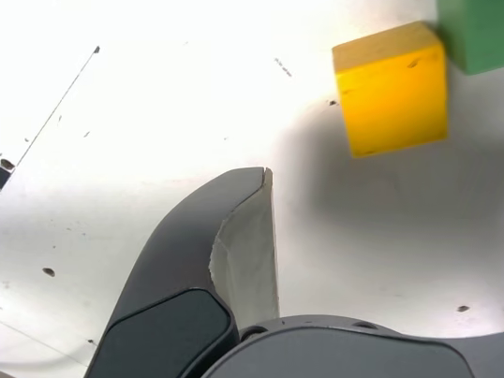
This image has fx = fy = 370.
How wide is the yellow cube at (x=390, y=73), so I know how far to open the claw?
a: 1.9 cm
b: 4.0 cm
c: 0.9 cm
b
